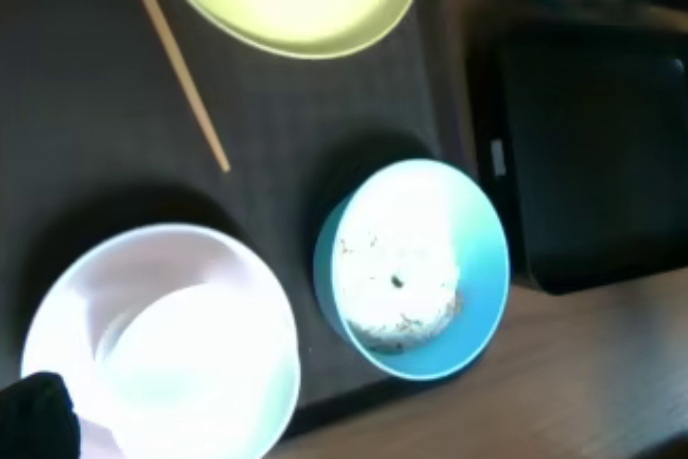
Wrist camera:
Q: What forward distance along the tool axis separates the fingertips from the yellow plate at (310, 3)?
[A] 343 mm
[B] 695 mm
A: A
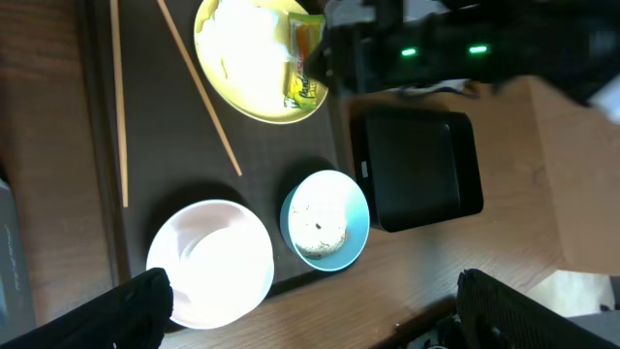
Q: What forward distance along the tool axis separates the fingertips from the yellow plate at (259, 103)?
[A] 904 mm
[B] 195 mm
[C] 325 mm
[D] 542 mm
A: C
